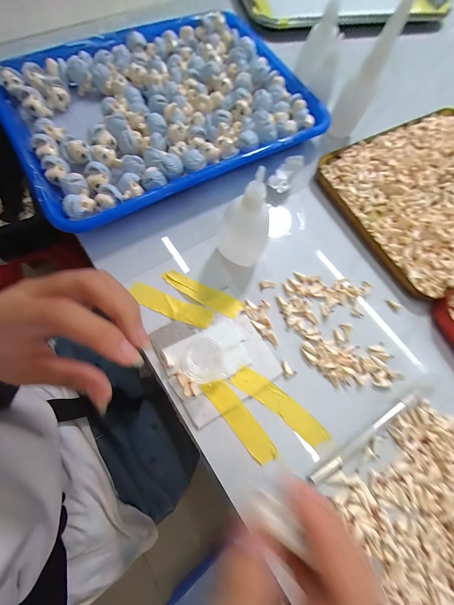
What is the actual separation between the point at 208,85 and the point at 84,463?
47.6 cm

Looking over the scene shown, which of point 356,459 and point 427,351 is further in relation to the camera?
point 427,351

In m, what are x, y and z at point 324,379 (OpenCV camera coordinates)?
(0.087, 0.073, 0.203)

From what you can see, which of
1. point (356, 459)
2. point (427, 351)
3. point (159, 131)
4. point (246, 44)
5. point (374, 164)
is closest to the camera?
point (356, 459)

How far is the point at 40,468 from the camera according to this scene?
19.6 centimetres

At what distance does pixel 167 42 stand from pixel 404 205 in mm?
352

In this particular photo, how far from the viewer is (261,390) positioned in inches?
7.56

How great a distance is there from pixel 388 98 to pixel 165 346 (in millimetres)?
467

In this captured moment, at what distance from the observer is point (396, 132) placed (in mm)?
312

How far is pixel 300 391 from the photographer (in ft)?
0.647

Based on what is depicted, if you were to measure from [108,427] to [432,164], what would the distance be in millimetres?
526

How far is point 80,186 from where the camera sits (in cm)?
21.6

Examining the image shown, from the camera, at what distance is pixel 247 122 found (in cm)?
26.9

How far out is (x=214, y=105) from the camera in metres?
0.275

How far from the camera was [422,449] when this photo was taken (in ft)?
0.609

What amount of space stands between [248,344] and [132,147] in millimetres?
238

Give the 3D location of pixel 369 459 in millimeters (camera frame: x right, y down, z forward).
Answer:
(117, 132, 181)

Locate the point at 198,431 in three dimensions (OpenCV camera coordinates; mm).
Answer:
(-25, 110, 176)

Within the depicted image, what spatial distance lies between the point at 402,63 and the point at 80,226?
1.696ft

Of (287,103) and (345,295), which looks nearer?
(345,295)

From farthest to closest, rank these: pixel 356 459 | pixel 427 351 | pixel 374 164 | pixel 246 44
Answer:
1. pixel 246 44
2. pixel 374 164
3. pixel 427 351
4. pixel 356 459

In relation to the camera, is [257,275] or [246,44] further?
[246,44]

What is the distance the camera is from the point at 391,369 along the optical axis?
210mm
